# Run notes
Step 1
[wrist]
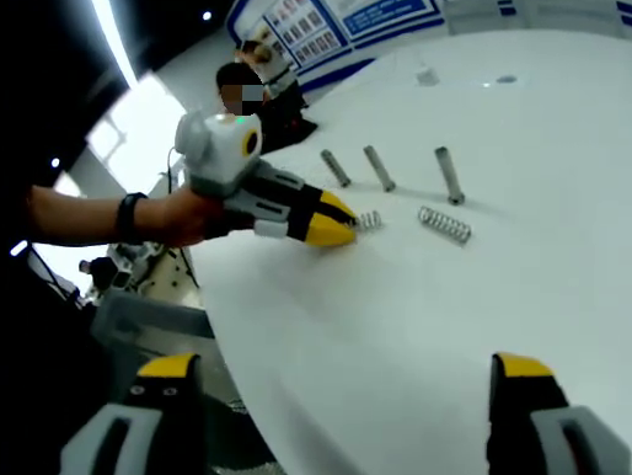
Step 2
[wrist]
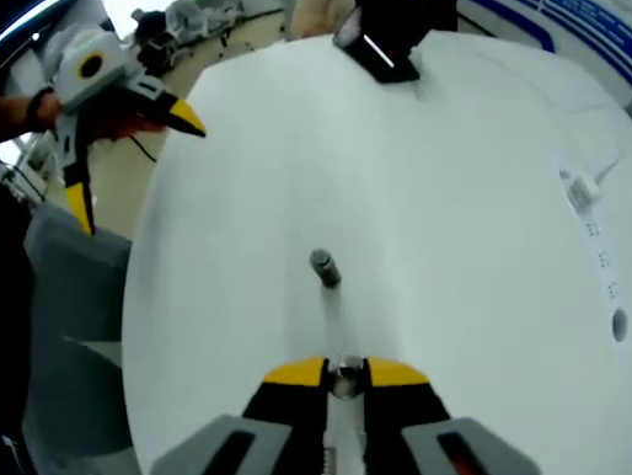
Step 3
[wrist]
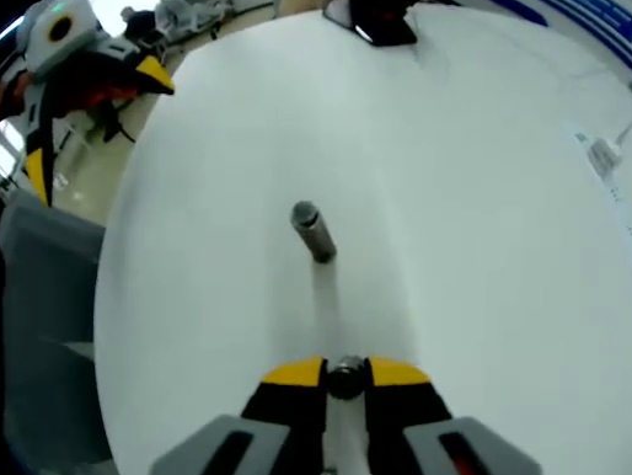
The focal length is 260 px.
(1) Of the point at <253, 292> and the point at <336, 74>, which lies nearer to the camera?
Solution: the point at <253, 292>
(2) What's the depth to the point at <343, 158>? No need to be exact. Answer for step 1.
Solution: about 0.40 m
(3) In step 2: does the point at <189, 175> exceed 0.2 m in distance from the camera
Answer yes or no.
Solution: yes
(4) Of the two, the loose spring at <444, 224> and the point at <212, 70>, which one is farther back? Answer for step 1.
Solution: the point at <212, 70>
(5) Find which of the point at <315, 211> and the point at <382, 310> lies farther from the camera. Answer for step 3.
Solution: the point at <382, 310>
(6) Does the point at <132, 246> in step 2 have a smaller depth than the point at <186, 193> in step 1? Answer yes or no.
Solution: no
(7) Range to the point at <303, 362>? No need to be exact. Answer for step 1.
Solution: about 0.20 m
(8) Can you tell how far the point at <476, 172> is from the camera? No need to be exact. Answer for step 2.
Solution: about 0.24 m
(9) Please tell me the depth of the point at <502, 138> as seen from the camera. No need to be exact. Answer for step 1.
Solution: about 0.22 m
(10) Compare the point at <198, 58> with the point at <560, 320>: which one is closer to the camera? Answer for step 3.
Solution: the point at <560, 320>
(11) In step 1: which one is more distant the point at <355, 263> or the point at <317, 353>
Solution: the point at <355, 263>
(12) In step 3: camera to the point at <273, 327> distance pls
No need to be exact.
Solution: about 0.16 m
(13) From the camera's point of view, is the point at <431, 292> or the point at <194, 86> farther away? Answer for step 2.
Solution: the point at <194, 86>
